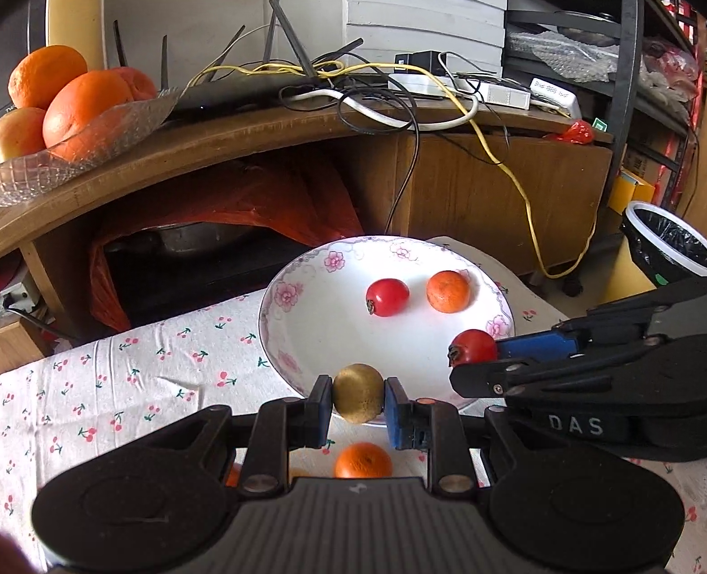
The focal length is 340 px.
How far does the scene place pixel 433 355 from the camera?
23.4 centimetres

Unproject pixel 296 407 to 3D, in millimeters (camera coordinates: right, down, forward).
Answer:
(-20, 41, 107)

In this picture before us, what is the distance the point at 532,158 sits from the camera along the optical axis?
0.39 metres

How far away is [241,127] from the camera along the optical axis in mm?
244

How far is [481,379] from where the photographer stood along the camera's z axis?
0.493 ft

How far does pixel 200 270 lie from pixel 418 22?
62.7 centimetres

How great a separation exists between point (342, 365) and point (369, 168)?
313mm

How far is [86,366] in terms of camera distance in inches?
8.22

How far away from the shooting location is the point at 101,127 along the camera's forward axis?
0.549 feet

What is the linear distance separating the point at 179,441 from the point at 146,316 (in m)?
0.31

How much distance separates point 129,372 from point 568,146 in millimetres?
603

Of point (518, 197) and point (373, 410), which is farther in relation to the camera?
point (518, 197)

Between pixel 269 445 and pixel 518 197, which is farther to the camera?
pixel 518 197

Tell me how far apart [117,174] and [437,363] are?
284 millimetres

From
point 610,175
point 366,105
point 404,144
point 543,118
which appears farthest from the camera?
point 610,175

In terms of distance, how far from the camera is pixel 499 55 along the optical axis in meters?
0.61

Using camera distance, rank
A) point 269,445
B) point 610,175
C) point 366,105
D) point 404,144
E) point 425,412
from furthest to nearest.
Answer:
point 610,175, point 404,144, point 366,105, point 425,412, point 269,445

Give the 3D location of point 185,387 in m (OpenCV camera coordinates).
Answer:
(-0.122, 0.071, 0.212)

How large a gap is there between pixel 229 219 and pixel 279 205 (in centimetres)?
6.4

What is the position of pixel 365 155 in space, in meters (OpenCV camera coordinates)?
(0.017, -0.184, 0.443)

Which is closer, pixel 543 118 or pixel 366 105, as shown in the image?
pixel 366 105

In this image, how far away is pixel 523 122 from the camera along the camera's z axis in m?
0.36

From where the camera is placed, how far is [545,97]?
19.73 inches
